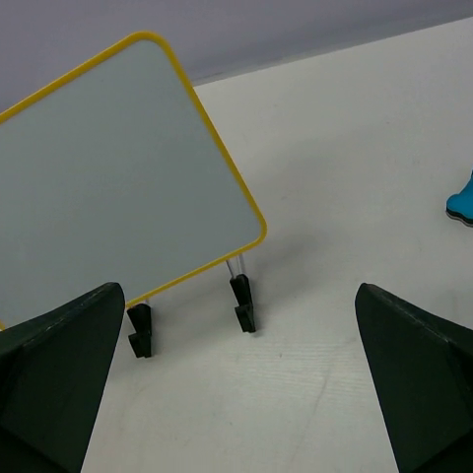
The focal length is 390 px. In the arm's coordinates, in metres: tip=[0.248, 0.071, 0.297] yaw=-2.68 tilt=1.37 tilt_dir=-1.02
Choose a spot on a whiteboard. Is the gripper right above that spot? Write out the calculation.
Whiteboard: pixel (73, 187)
Going straight down, the gripper lands at: (358, 380)
Error right in the image ≈ -0.183 m
Error up in the image ≈ 0.138 m
Image right, in the arm's axes = (cos(yaw), sin(yaw)) = (cos(-2.68), sin(-2.68)) = (-0.895, -0.445)
Image up, in the arm's axes = (-sin(yaw), cos(yaw)) = (0.445, -0.895)
Move = error right × image right + error up × image up = -0.183 × (-0.895, -0.445) + 0.138 × (0.445, -0.895) = (0.225, -0.042) m
Target = tip + move = (0.248, 0.071) + (0.225, -0.042) = (0.473, 0.029) m
Distance to move = √(0.225² + (-0.042)²) = 0.229 m
Lined up (within 0.02 m)? 0.229 ≥ 0.02, so no
